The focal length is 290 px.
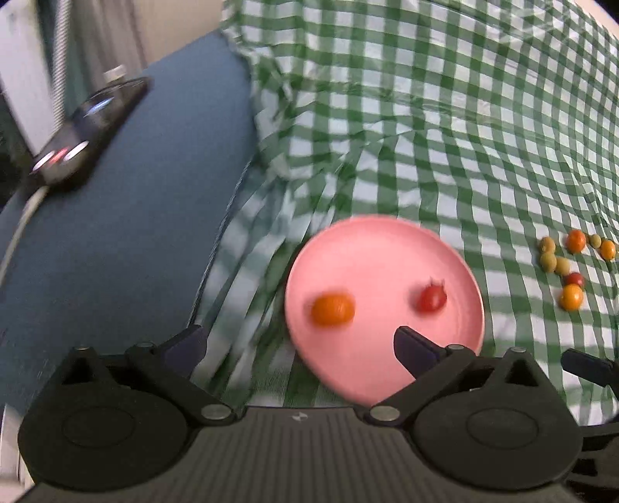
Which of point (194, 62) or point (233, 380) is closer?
point (233, 380)

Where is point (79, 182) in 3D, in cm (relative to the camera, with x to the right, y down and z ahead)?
(-14.7, -5.0, 14.4)

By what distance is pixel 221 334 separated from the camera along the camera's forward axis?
0.215m

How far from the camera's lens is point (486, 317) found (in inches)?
10.50

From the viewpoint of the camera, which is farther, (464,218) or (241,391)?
(464,218)

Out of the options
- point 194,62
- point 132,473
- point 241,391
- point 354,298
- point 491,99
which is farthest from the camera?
point 491,99

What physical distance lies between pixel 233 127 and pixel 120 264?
19.5cm

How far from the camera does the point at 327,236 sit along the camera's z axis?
294 mm

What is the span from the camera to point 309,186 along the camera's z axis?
0.339 m

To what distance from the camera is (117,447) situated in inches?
1.56

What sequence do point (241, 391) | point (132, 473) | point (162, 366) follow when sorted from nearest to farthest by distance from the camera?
point (132, 473), point (162, 366), point (241, 391)

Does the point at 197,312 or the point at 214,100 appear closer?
the point at 197,312

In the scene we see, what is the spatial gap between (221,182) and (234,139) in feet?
0.176

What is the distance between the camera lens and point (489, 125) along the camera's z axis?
0.446 meters

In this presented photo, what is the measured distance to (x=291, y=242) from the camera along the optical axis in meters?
0.296

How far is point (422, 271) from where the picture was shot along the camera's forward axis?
0.954 ft

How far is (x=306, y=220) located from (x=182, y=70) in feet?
0.772

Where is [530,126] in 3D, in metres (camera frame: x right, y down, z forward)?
(0.496, -0.286, 0.426)

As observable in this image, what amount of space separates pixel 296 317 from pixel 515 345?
0.246 m

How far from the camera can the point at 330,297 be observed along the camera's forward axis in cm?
24.2

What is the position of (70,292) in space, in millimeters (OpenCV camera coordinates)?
(-129, 19, 122)

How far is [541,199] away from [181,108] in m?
0.561

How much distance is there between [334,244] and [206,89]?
0.705 feet
